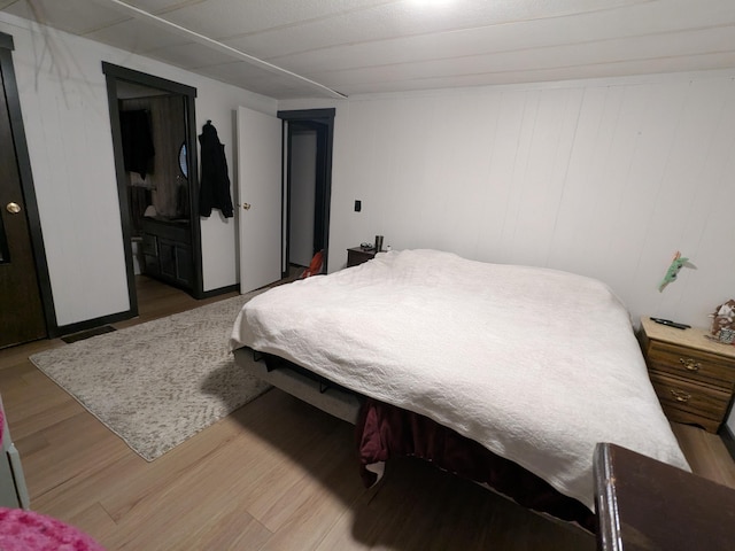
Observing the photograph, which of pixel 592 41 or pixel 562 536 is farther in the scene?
pixel 592 41

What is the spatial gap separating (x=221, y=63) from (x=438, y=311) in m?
2.73

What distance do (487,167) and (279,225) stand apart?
2572 mm

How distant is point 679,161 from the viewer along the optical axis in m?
2.20

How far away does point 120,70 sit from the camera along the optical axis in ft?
8.62

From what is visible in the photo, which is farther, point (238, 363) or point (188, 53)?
point (188, 53)

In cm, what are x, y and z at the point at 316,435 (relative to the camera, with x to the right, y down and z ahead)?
(-29, 90, 185)

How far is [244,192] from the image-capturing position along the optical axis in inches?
141

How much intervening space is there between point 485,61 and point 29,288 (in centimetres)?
364

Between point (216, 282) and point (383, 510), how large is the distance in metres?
3.10

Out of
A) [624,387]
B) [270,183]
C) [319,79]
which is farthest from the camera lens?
[270,183]

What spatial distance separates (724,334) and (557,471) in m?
1.95

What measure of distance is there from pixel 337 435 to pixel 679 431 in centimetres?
213

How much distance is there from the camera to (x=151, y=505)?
4.55ft

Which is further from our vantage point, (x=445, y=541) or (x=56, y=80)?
(x=56, y=80)

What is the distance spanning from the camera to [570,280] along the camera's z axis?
229 cm

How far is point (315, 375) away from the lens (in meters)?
1.65

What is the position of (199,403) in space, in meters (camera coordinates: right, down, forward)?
(-1.02, 0.78, 2.01)

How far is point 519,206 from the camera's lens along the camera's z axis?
8.96 ft

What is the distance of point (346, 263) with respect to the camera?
12.4 ft

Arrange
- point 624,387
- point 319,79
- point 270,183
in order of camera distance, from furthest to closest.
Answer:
point 270,183, point 319,79, point 624,387

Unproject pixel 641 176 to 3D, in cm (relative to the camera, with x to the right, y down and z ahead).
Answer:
(191, -69, 231)

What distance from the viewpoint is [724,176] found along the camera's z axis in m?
2.10
